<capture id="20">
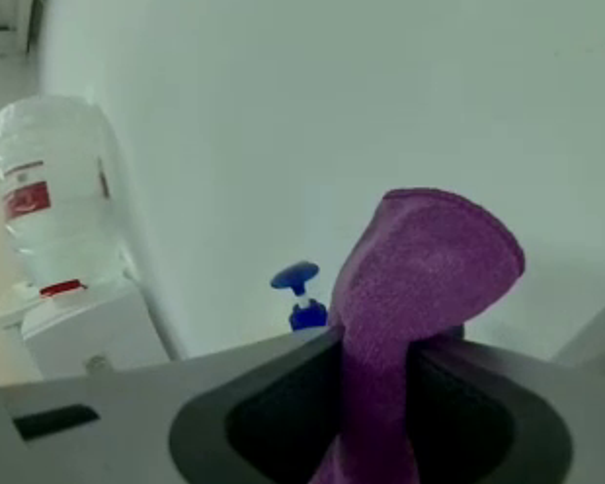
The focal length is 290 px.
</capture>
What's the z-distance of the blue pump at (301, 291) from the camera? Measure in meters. approx. 0.230 metres
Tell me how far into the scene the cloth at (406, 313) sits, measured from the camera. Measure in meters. approx. 0.093 metres
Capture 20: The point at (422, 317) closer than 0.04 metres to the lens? nope
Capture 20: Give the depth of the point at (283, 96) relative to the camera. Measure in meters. approx. 0.245 metres
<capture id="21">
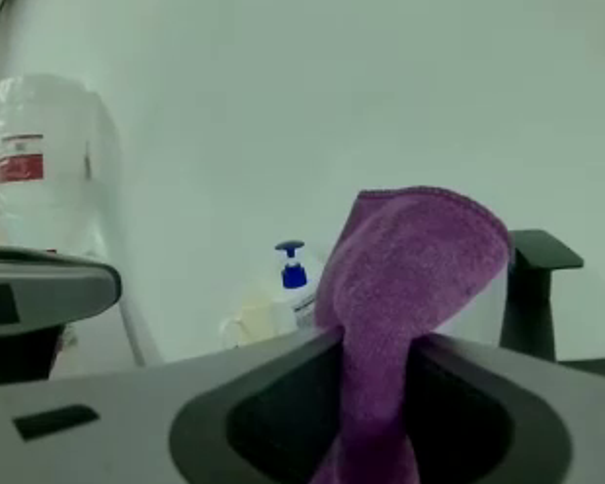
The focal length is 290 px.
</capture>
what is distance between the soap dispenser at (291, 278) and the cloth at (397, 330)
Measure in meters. approx. 0.297 metres
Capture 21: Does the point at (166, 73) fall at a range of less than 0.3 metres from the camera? nope
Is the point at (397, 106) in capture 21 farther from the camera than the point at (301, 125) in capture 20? yep
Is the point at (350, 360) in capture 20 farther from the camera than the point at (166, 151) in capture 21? nope
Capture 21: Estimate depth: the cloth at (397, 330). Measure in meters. approx. 0.092 metres
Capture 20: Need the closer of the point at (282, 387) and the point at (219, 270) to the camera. the point at (282, 387)
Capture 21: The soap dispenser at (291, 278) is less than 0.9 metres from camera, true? yep
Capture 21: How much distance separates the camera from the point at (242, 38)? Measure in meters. approx. 0.415 metres
